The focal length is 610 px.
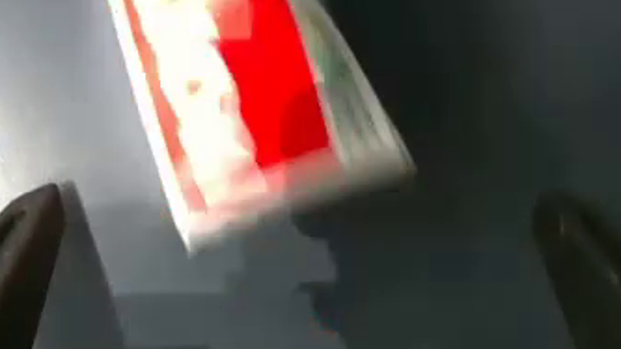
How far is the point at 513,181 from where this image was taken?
0.556 feet

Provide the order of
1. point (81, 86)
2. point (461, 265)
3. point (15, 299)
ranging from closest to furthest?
point (15, 299) → point (81, 86) → point (461, 265)

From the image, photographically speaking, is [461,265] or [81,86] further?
[461,265]

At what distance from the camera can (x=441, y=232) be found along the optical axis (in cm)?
16.2

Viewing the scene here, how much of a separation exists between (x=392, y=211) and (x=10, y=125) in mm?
92

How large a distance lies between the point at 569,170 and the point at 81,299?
132 mm

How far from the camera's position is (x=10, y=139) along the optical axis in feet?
0.42

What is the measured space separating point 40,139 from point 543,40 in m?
0.13

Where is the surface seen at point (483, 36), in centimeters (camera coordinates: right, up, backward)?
(4.4, 3.5, -16.7)

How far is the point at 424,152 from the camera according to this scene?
0.16 metres

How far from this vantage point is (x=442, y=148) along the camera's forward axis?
162mm

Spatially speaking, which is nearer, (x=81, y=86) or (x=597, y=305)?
(x=597, y=305)

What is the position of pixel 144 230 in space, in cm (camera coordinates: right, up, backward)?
(-3.8, -1.3, -13.5)

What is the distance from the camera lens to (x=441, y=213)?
16.2 cm

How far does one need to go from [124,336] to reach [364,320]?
59mm

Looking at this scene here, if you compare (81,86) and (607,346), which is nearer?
(607,346)

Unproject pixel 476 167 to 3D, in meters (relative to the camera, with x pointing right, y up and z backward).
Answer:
(0.042, 0.001, -0.166)

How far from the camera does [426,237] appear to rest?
160 mm

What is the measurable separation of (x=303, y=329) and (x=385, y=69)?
6.7 centimetres

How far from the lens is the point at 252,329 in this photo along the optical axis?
0.471ft

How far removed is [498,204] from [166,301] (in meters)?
0.09

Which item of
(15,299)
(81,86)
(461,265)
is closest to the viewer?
(15,299)

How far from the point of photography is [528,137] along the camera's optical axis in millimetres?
171
